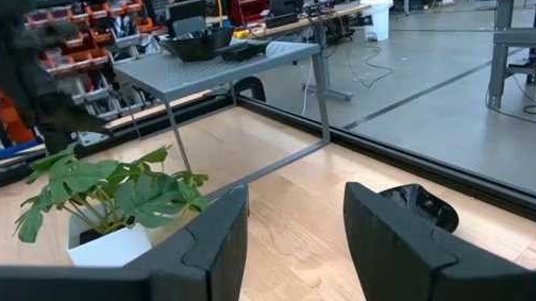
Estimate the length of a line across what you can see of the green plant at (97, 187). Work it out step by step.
Real span ~ 18.6 cm
Edges: (38, 194), (208, 176)
Span in the image = sqrt((208 - 38)**2 + (194 - 176)**2) = 171 px
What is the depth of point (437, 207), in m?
0.318
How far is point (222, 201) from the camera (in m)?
0.090
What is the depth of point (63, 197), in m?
0.280
